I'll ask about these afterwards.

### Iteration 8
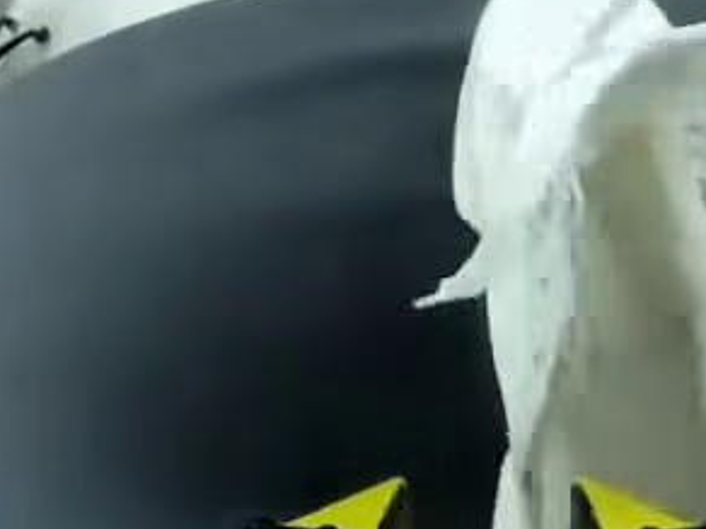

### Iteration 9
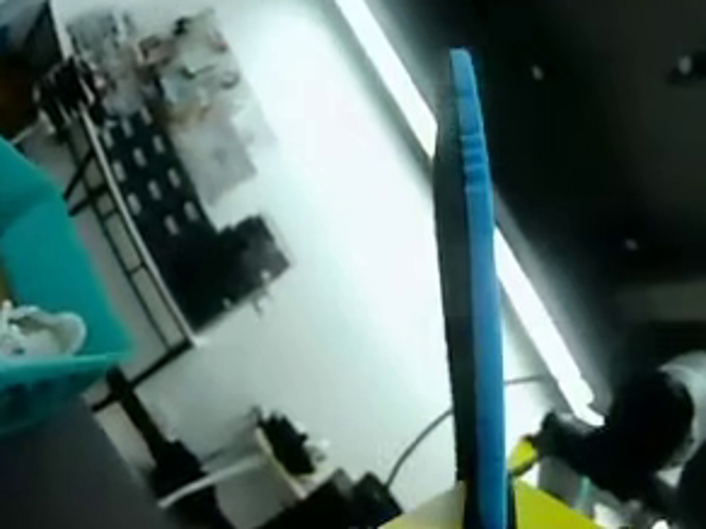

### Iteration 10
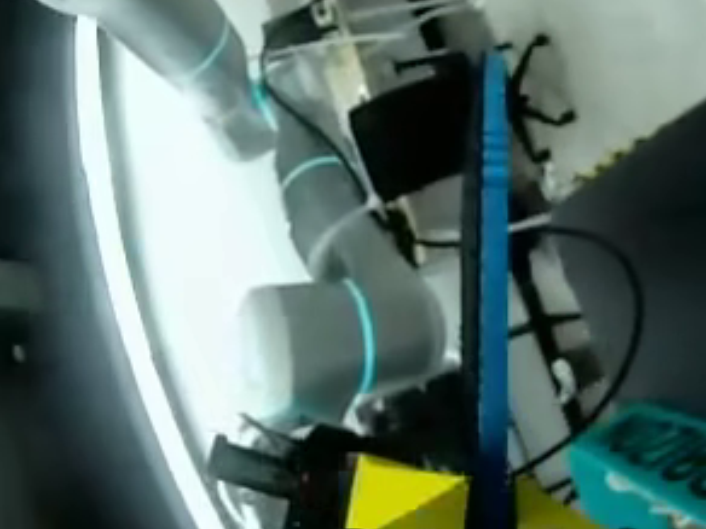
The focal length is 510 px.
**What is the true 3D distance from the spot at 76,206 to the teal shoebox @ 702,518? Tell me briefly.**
Somewhere around 339.0 centimeters.

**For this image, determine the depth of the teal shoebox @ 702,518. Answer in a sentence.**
I'd estimate 36.4 centimeters.

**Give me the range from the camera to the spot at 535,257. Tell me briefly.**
Roughly 298.7 centimeters.

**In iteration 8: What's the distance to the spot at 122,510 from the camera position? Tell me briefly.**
Close to 24.6 centimeters.

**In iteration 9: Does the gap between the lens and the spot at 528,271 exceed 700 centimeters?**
No.

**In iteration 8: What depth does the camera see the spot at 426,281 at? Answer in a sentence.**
The depth is 21.4 centimeters.

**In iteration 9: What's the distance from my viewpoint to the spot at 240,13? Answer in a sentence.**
I'd estimate 334.2 centimeters.

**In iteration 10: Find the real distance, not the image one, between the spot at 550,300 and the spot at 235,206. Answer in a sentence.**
That's roughly 209.6 centimeters.

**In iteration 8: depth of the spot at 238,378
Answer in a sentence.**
The camera is 23.3 centimeters from the spot at 238,378.

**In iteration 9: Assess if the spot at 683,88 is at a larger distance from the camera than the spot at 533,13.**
No.

